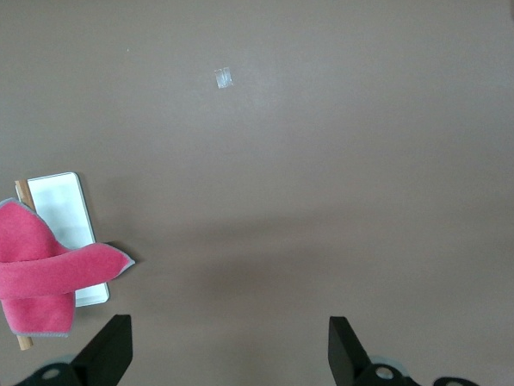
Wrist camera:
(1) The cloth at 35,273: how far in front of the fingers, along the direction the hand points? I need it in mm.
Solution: 292 mm.
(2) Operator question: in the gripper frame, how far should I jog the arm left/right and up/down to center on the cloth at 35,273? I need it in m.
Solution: 0.294 m to the left and 0.072 m down.
